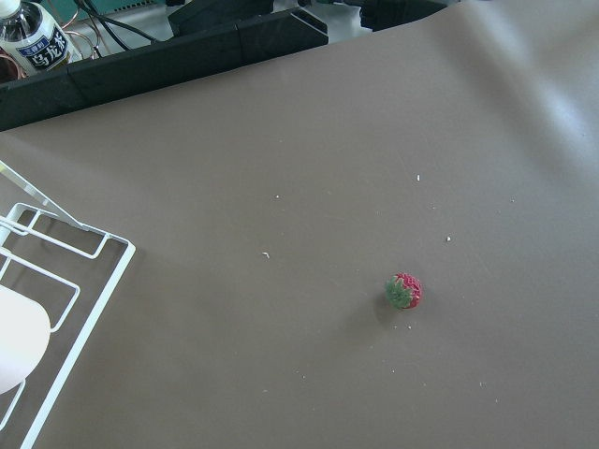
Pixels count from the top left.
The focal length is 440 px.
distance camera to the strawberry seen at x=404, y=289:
38 cm
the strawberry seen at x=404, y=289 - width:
3 cm
